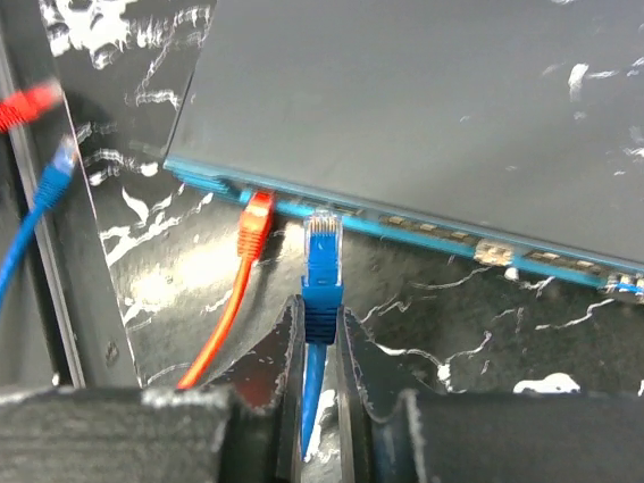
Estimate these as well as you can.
How far apart, point to point, are point (24, 131) and point (232, 134)? Use m. -> roughly 0.158 m
Say the depth of point (135, 40). Use m. -> roughly 0.266 m
Report the depth value at point (24, 131). Use m. -> roughly 0.270 m
Order point (232, 134) and point (81, 269) by distance to the camera: which is closest? -> point (232, 134)
Tell me the distance from the viewpoint to point (202, 36). Use m. -> roughly 0.260 m
Tell me if point (32, 66) is nearer to the camera than 0.1 m. (yes/no) -> no
Guess how far point (529, 134) is from the lens. Use m. -> roughly 0.181 m
